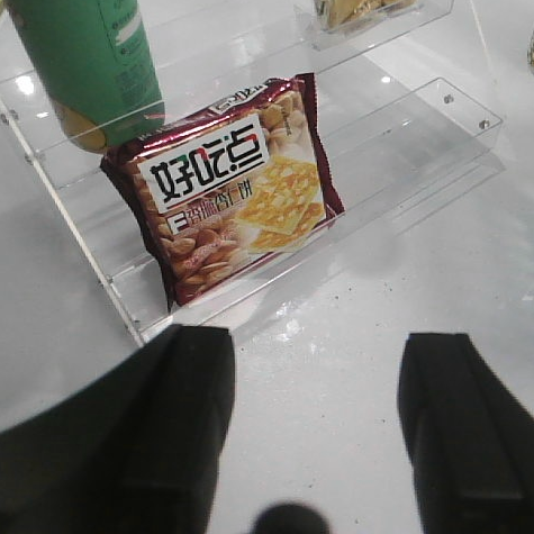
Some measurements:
Question: Would nudging the maroon-edged snack packet at pixel [226, 188] rightward in the camera's view give it more room from the green bottle at pixel [84, 39]?
Answer: yes

Question: Which would a vertical shutter slit moving right-to-left across the frame expose last, the maroon-edged snack packet at pixel [226, 188] or the green bottle at pixel [84, 39]?
Answer: the green bottle

